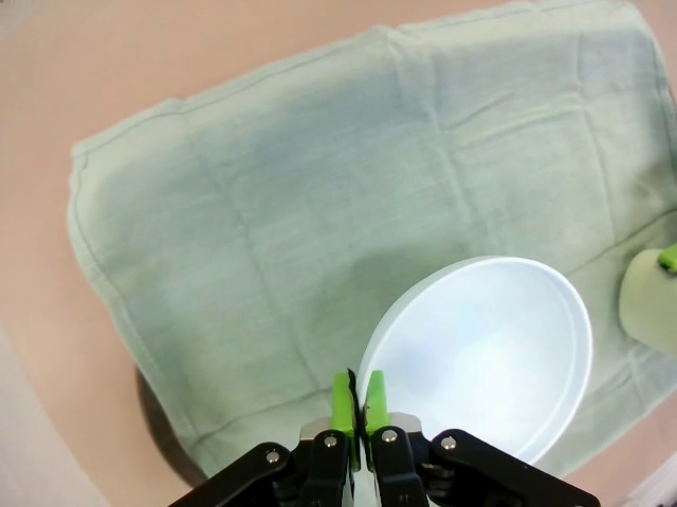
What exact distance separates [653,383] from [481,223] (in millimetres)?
218

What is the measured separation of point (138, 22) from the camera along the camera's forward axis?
17.2cm

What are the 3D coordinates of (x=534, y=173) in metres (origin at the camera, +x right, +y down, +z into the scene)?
(0.115, -0.050, 0.202)

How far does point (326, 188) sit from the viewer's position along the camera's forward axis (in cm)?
19.1

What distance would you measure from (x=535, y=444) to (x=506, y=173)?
14.7 centimetres

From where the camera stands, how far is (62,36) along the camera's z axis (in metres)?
0.167

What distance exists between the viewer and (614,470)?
0.843 ft

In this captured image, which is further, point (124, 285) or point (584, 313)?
point (124, 285)

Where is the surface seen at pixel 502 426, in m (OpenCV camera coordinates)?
(0.082, 0.083, 0.166)

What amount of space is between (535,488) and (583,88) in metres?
0.239

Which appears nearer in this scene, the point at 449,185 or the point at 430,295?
the point at 430,295

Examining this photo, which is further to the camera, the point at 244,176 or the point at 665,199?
the point at 665,199

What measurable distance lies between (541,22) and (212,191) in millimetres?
216

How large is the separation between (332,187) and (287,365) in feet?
0.320

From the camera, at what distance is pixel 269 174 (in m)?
0.186

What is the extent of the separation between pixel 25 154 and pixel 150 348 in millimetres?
147

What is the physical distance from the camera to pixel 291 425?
0.206 meters

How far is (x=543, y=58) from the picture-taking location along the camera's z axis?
0.184 meters

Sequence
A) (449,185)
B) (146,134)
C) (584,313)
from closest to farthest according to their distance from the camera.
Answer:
(584,313) < (146,134) < (449,185)

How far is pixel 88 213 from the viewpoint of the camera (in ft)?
0.542

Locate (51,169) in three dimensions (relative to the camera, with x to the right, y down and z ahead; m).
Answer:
(-0.170, -0.054, 0.179)

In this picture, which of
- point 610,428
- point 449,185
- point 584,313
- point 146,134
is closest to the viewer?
point 584,313

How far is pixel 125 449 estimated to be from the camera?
0.675 ft
